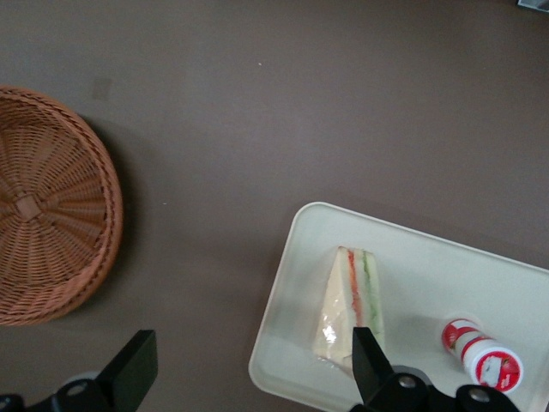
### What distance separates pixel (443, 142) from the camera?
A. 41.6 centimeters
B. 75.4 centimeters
A.

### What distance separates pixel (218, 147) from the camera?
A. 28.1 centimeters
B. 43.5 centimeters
B.

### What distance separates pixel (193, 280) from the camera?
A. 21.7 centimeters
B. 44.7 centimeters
B.

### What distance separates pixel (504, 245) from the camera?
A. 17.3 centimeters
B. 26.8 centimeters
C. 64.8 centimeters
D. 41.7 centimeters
D.

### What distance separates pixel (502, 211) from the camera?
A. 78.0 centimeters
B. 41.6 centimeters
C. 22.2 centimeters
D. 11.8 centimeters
B.

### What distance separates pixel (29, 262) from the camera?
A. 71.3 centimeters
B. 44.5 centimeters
B.

